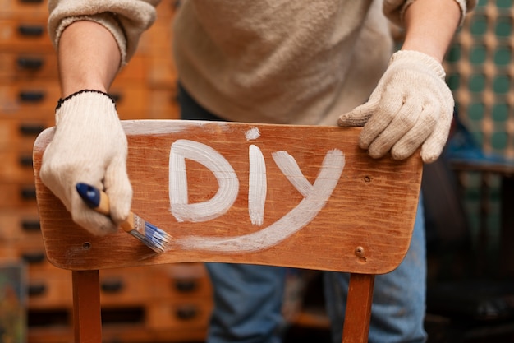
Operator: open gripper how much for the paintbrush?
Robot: Around 20 millimetres
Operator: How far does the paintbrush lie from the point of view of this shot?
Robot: Around 1077 millimetres
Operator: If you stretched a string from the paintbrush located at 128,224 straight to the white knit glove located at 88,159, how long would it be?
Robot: Around 78 millimetres
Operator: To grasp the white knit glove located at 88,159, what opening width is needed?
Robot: Around 86 millimetres
